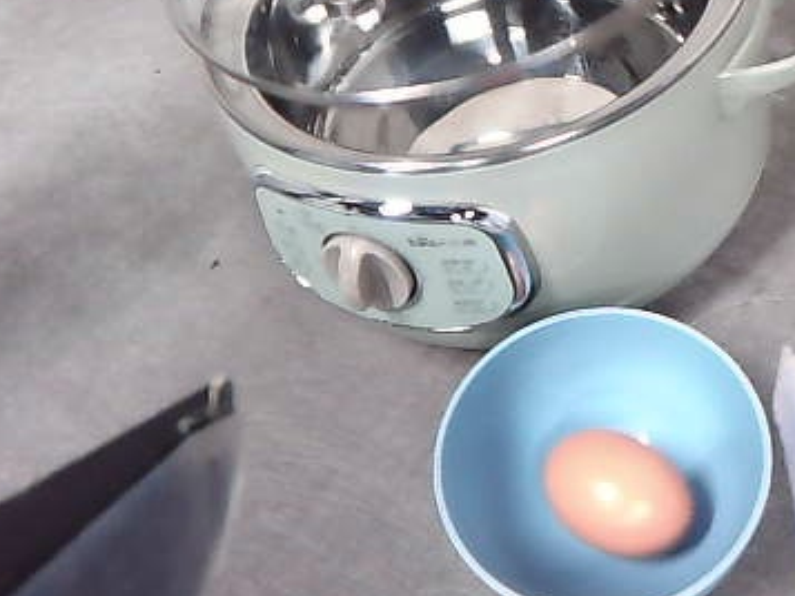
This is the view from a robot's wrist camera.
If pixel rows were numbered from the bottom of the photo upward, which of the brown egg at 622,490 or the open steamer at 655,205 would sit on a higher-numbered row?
The open steamer.
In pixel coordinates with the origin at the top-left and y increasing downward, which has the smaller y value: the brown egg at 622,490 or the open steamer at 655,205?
The open steamer.
